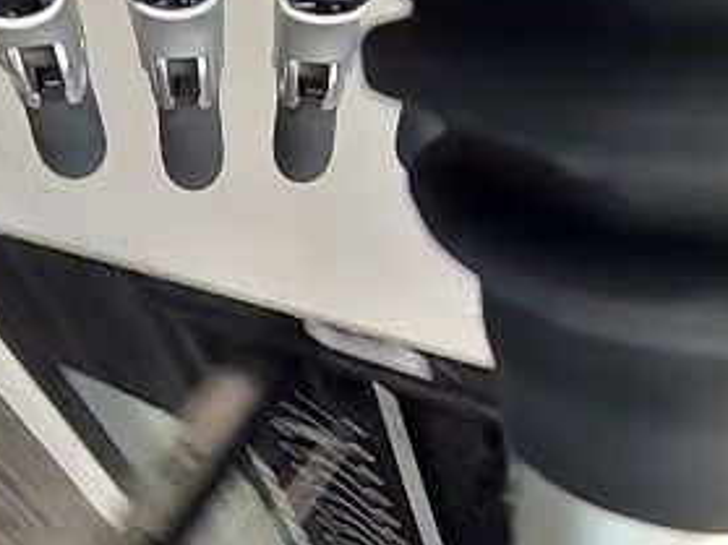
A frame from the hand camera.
Depth to pixel (x=617, y=40), please. Report lengths in millimetres. Roughly is fine. Say it as you would aloud.
=> Fifty-four millimetres.
What's the 3D distance pixel (x=408, y=43) to pixel (x=617, y=40)? Report lengths in millimetres. Roughly is fine. Say it as you would aloud.
=> Twenty-one millimetres.
Can you tell how far pixel (x=517, y=426) is from the camera? Report lengths in millimetres. Roughly is fine. Say it as you would aloud.
=> Seventy-eight millimetres.
is pixel (x=502, y=87) nearer to camera compared to pixel (x=186, y=1)
=> Yes.
the depth at pixel (x=588, y=520)? Report lengths in millimetres. Roughly is fine. Say it as you would aloud.
=> Seventy-six millimetres.
What's the distance between pixel (x=517, y=426) and pixel (x=186, y=1)? Report lengths in millimetres. Roughly is fine. Say it as you would aloud.
=> One hundred two millimetres.
How far away from the viewer does pixel (x=408, y=43) sit? Report lengths in millimetres. Roughly is fine. Say it as you would aloud.
=> Seventy millimetres.
